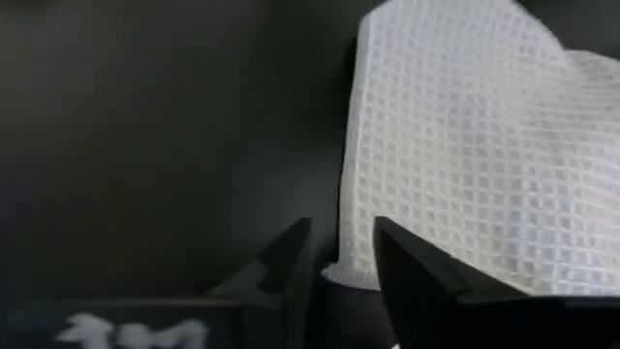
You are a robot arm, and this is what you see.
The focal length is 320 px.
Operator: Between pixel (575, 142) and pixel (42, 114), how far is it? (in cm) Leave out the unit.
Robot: 24.6
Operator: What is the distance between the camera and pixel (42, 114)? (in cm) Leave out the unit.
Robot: 12.0
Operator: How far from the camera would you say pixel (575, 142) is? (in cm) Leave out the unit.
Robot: 16.3
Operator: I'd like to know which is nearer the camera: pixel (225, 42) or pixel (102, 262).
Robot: pixel (102, 262)
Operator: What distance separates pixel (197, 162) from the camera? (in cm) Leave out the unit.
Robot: 12.9
